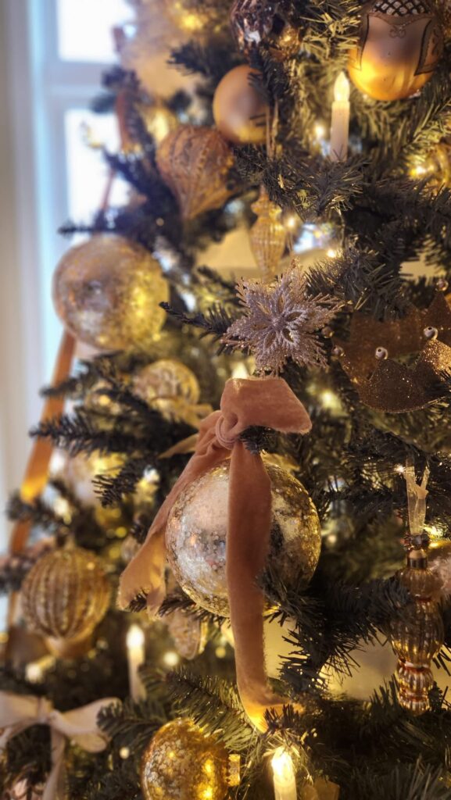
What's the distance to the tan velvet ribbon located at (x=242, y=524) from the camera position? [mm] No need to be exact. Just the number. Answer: 538
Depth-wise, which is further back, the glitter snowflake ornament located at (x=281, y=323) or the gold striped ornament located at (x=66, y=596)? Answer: gold striped ornament
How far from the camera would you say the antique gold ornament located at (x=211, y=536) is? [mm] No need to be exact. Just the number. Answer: 546
